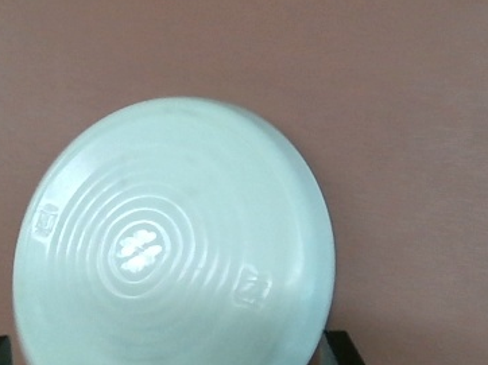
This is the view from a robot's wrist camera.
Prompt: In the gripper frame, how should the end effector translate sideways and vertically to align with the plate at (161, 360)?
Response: Go 9 millimetres to the left and 47 millimetres down.

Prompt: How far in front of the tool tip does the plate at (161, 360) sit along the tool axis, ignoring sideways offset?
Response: That'd be 78 millimetres.

